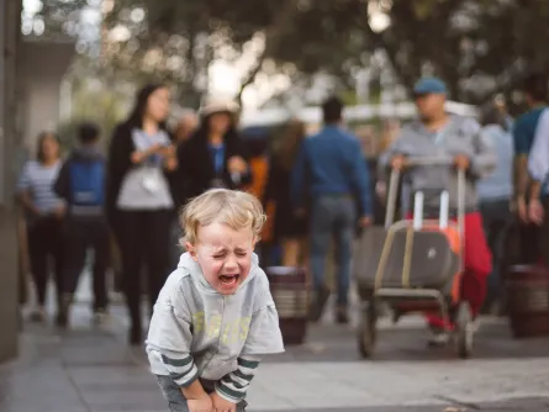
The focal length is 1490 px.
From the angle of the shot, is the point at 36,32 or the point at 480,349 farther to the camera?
the point at 36,32

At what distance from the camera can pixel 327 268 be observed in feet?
54.1

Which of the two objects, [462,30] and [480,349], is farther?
[462,30]

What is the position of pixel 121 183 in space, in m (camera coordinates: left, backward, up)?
(1.12, -10.89, 0.17)

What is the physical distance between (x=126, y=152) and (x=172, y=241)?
3272 mm

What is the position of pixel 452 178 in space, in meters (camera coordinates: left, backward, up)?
(-1.21, -10.15, 0.19)

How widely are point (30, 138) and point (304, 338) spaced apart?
2535 cm

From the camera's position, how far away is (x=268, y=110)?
108 feet

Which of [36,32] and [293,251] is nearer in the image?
[293,251]

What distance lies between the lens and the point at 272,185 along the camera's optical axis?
14706 mm

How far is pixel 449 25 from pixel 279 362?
13.4 m

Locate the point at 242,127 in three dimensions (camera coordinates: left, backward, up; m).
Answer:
(0.67, -30.97, 1.63)

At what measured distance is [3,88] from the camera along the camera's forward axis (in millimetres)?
10688

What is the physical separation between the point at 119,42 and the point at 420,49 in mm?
5178

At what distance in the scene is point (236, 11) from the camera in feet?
70.3

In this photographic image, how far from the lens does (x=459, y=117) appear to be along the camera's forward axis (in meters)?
10.3

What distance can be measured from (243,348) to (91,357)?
596cm

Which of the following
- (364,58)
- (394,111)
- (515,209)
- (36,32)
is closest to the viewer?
(515,209)

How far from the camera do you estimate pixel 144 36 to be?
78.2 ft

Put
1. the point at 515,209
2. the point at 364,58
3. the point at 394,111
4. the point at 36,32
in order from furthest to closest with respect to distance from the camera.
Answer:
the point at 394,111 → the point at 364,58 → the point at 36,32 → the point at 515,209

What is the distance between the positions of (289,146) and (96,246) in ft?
7.40

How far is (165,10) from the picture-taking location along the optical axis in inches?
854

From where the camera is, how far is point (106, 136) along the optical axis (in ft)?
211
